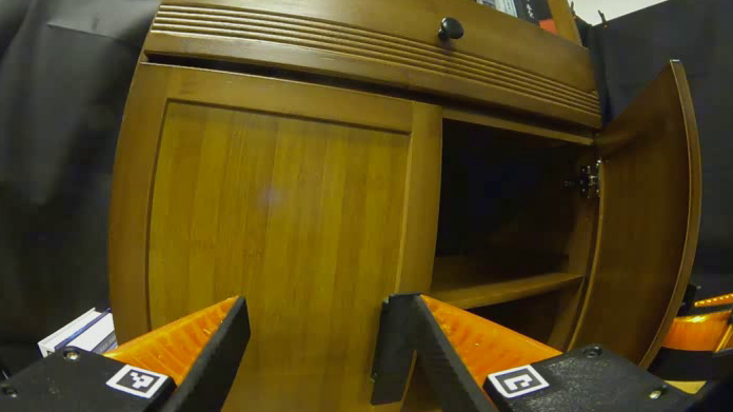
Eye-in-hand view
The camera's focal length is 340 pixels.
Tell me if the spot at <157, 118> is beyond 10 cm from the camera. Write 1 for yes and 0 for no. 1
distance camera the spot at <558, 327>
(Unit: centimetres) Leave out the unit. 41.4
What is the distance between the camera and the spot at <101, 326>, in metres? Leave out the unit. 0.305
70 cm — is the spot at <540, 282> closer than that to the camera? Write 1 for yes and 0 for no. 1
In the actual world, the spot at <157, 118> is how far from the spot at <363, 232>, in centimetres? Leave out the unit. 18.4
